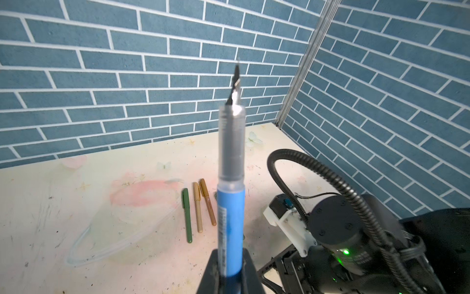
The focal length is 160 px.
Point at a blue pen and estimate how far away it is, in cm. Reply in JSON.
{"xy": [230, 223], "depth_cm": 6.8}
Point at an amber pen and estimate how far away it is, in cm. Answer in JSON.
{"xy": [208, 202], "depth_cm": 45.2}
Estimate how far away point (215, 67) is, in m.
0.53
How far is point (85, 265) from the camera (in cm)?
31.2
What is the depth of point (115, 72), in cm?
40.0
